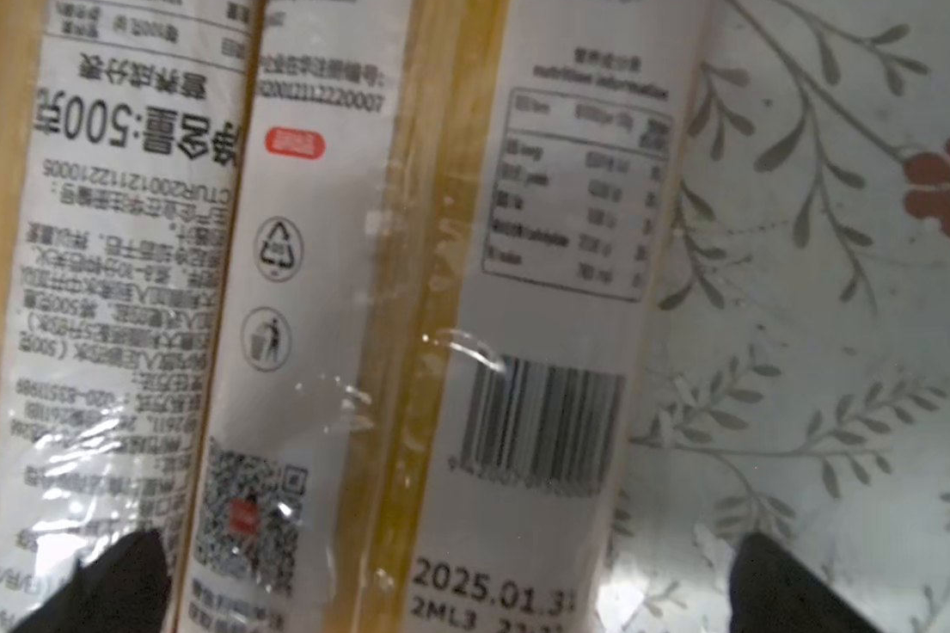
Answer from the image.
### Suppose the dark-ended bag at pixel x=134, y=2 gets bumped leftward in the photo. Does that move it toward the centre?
No

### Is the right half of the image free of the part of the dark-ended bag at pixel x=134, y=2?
Yes

